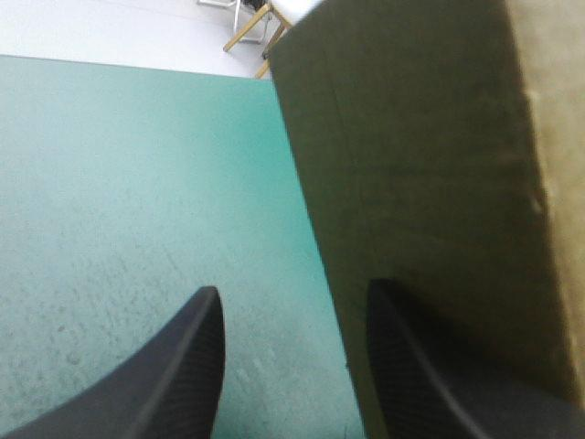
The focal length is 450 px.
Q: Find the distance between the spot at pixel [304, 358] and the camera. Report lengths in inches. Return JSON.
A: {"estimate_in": 17.3}
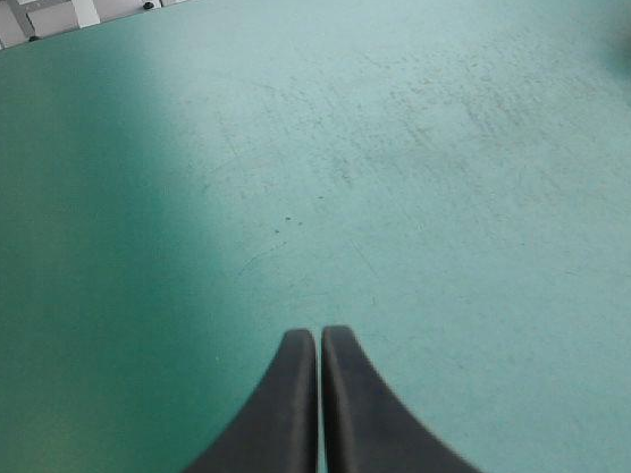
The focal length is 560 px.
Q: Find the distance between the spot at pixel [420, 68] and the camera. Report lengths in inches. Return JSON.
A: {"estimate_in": 19.6}
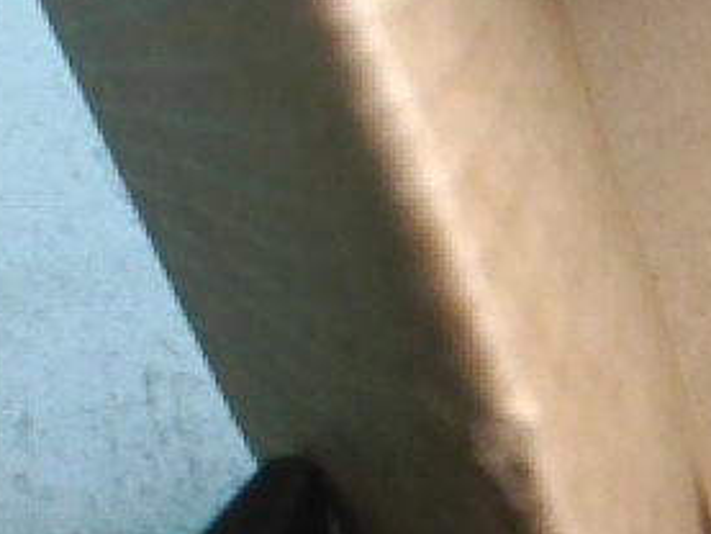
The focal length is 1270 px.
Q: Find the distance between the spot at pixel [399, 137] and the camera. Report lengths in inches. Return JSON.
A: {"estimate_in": 3.1}
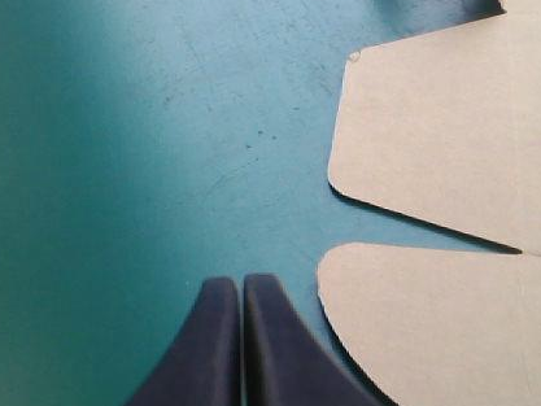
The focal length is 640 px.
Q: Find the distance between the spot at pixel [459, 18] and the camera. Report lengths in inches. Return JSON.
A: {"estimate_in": 17.2}
